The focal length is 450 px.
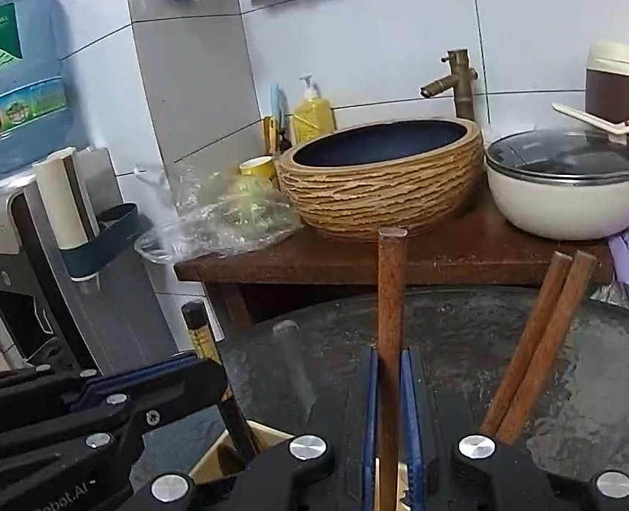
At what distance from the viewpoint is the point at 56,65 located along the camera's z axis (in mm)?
787

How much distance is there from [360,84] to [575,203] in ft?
2.134

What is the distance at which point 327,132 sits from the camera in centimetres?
107.1

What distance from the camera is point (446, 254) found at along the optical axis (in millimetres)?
668

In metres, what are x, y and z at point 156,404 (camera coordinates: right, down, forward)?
(-0.053, 0.048, 0.135)

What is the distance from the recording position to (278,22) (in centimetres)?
103.4

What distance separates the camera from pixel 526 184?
0.583 meters

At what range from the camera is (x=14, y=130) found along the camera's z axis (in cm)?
72.0

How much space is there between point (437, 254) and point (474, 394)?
11.81 inches

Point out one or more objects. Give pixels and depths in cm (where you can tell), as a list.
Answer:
- water dispenser [15, 79]
- woven-look basin [380, 181]: 67.4 cm
- wooden counter [314, 258]: 76.2 cm
- lidded white pot [569, 196]: 54.6 cm
- brown wooden chopstick [391, 283]: 12.5 cm

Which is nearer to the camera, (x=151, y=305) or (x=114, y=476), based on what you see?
(x=114, y=476)

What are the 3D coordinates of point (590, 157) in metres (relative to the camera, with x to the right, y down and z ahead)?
(0.410, -0.149, 0.571)

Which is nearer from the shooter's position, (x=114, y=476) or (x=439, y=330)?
(x=114, y=476)

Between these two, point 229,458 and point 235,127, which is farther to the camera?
point 235,127

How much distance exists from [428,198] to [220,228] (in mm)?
412

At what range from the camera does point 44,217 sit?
74.7cm

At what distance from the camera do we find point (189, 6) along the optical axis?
878 mm

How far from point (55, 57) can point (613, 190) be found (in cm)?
106.8
